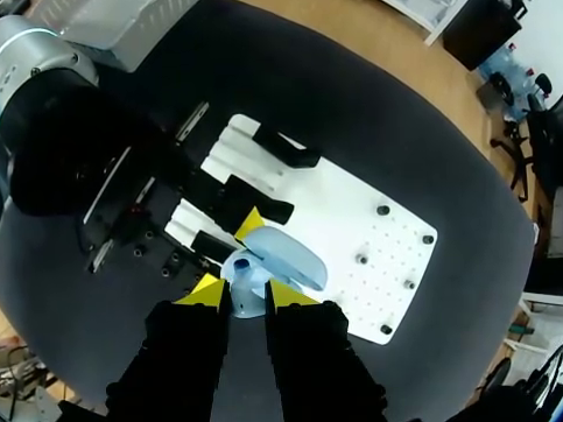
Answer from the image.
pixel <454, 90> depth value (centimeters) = 121.2
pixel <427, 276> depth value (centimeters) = 27.7
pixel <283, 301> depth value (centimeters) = 9.1
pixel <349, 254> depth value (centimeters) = 26.1
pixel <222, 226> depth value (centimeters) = 13.3
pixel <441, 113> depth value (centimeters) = 30.6
